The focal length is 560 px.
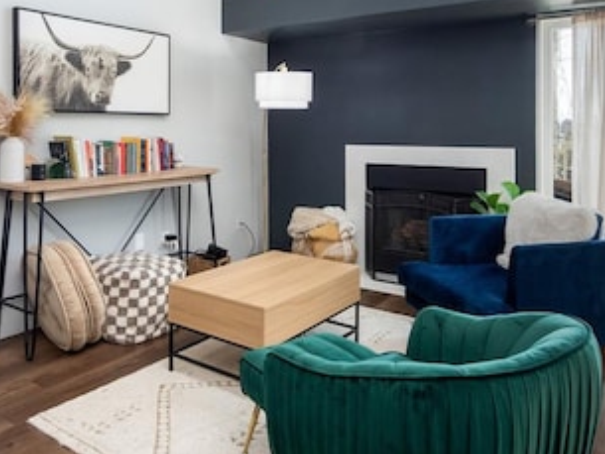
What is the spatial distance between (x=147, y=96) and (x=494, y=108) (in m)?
2.51

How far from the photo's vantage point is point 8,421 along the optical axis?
2365mm

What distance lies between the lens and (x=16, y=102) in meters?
2.90

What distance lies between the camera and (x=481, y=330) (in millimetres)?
1810

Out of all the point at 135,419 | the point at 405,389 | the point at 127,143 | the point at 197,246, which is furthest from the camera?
the point at 197,246

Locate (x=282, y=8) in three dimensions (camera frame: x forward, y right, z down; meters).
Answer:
(4.04, -0.16, -1.67)

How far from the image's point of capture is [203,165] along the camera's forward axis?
445 cm

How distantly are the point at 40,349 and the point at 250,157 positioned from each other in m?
2.46

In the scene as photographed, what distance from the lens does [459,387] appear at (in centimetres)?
121

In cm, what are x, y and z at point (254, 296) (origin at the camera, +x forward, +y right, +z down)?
(256, -22, 30)

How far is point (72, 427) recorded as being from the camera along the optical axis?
2319 millimetres

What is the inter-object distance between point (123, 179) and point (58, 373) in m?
1.11

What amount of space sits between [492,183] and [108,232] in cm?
273

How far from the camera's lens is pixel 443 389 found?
122 cm

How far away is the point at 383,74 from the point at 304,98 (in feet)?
3.21

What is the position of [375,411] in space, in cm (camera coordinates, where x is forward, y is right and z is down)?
(127, 15, 39)

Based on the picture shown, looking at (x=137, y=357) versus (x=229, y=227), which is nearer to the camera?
(x=137, y=357)

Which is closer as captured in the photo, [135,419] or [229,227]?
[135,419]

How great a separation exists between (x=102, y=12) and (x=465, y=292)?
2804mm

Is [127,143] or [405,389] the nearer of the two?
[405,389]

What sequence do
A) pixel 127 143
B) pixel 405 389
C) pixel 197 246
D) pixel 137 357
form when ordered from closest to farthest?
pixel 405 389, pixel 137 357, pixel 127 143, pixel 197 246

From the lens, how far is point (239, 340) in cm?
250

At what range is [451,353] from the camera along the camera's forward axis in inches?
73.0
